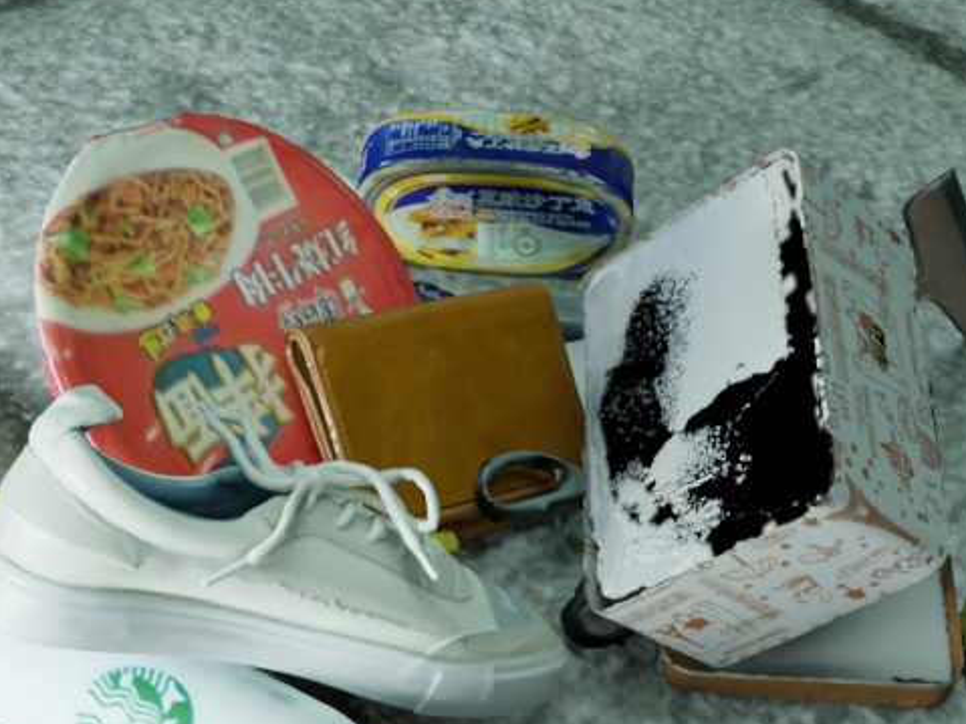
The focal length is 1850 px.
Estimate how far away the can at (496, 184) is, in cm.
98.1
